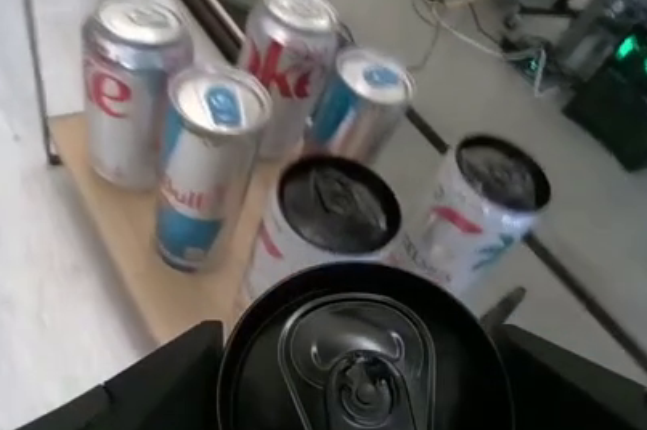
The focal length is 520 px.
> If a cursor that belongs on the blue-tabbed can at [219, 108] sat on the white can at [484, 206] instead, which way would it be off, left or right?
right
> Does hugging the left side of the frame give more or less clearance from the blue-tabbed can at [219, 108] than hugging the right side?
less
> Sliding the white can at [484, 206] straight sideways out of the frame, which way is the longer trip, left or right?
left
